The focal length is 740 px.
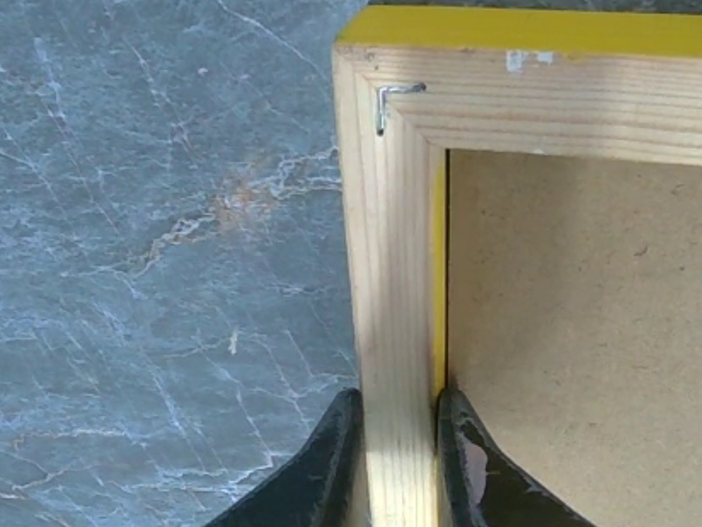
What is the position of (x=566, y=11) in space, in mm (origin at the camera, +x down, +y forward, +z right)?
(-37, 109, 32)

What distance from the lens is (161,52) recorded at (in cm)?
13.6

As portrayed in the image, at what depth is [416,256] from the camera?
4.95 inches

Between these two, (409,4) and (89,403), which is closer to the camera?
(409,4)

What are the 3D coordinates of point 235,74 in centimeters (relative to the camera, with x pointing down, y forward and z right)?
(-3.3, 13.4, -2.0)

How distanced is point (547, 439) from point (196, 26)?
0.107m

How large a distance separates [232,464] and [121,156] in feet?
0.286

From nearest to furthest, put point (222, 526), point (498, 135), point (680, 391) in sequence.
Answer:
1. point (222, 526)
2. point (498, 135)
3. point (680, 391)

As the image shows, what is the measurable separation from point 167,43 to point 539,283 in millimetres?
79

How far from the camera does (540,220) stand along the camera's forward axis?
5.03 inches

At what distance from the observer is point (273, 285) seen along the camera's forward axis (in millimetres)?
157

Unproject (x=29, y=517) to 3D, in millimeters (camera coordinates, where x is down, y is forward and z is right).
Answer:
(81, 237, -102)

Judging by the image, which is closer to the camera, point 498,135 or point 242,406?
point 498,135

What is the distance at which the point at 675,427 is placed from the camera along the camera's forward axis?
14.3cm

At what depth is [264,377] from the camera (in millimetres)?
173

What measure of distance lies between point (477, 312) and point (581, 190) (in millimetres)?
33

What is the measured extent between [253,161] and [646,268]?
75mm

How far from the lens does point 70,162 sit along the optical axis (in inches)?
6.10

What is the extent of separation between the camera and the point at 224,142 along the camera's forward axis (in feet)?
0.466

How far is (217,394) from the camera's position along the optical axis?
0.181 m

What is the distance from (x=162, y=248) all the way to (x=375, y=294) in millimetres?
54

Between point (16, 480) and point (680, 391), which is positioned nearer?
point (680, 391)

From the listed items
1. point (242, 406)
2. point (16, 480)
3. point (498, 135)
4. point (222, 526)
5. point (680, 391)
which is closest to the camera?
point (222, 526)
